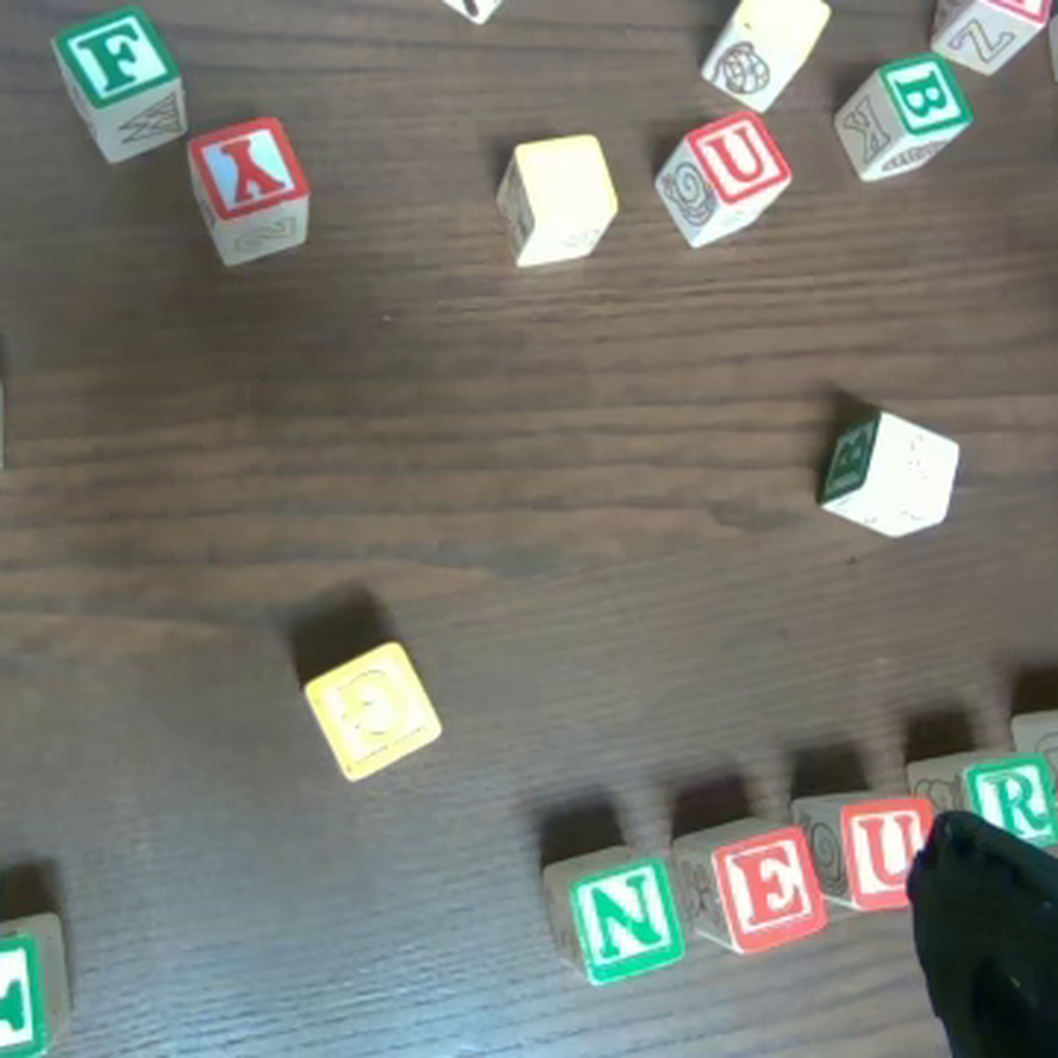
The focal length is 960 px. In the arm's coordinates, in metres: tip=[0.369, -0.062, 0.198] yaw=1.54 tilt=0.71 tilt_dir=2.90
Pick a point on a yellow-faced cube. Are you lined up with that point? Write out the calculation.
Yellow-faced cube: at (374, 715)
Going straight down, the gripper lands at: (319, 796)
Gap right in the image ≈ 0.013 m
Gap up in the image ≈ 0.022 m
Image right, in the arm's axes = (cos(yaw), sin(yaw)) = (cos(1.54), sin(1.54)) = (0.031, 1.000)
Image up, in the arm's axes = (-sin(yaw), cos(yaw)) = (-1.000, 0.031)
Move = gap right · image right + gap up · image up = 0.013 · (0.031, 1.000) + 0.022 · (-1.000, 0.031) = (-0.022, 0.014) m
New position = tip + move = (0.369, -0.062) + (-0.022, 0.014) = (0.347, -0.048) m
Distance to move = √((-0.022)² + 0.014²) = 0.026 m
Lined up (within 0.02 m)? 0.026 ≥ 0.02, so no
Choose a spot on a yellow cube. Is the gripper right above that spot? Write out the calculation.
Yellow cube: at (559, 204)
Going straight down, the gripper lands at: (319, 796)
Gap right in the image ≈ 0.068 m
Gap up in the image ≈ 0.188 m
Image right, in the arm's axes = (cos(yaw), sin(yaw)) = (cos(1.54), sin(1.54)) = (0.031, 1.000)
Image up, in the arm's axes = (-sin(yaw), cos(yaw)) = (-1.000, 0.031)
Move = gap right · image right + gap up · image up = 0.068 · (0.031, 1.000) + 0.188 · (-1.000, 0.031) = (-0.186, 0.074) m
New position = tip + move = (0.369, -0.062) + (-0.186, 0.074) = (0.183, 0.012) m
Distance to move = √((-0.186)² + 0.074²) = 0.200 m
Lined up (within 0.02 m)? 0.200 ≥ 0.02, so no
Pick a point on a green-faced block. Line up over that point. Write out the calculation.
Green-faced block: at (630, 936)
Going straight down, the gripper lands at: (319, 796)
Gap right in the image ≈ 0.087 m
Gap up in the image ≈ -0.037 m
Image right, in the arm's axes = (cos(yaw), sin(yaw)) = (cos(1.54), sin(1.54)) = (0.031, 1.000)
Image up, in the arm's axes = (-sin(yaw), cos(yaw)) = (-1.000, 0.031)
Move = gap right · image right + gap up · image up = 0.087 · (0.031, 1.000) + (-0.037) · (-1.000, 0.031) = (0.040, 0.086) m
New position = tip + move = (0.369, -0.062) + (0.040, 0.086) = (0.409, 0.024) m
Distance to move = √(0.040² + 0.086²) = 0.095 m
Lined up before moving (within 0.02 m)? 0.095 ≥ 0.02, so no
